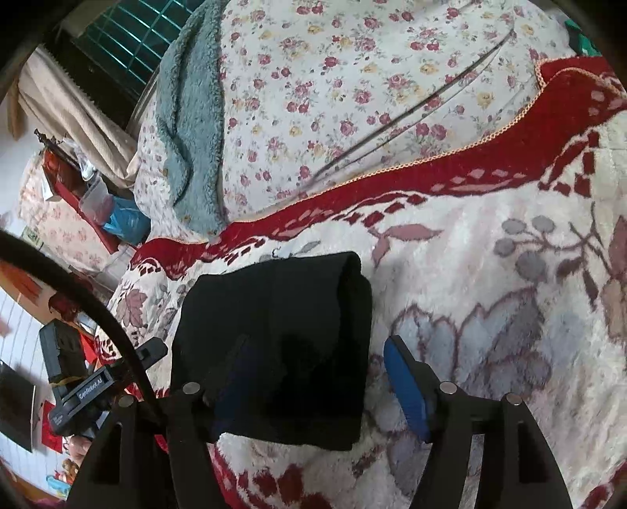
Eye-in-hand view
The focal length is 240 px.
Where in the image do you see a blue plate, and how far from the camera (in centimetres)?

I can't spot any blue plate.

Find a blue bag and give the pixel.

(124, 219)

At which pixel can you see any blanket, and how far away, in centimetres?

(508, 274), 13.8 centimetres

